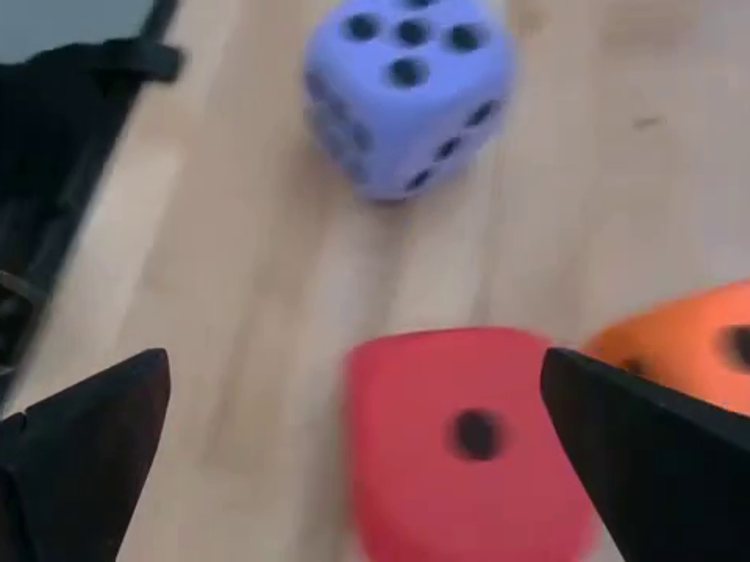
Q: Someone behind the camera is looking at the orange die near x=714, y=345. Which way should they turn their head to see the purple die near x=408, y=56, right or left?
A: left
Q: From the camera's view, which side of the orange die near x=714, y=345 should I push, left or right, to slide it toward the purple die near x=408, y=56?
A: right
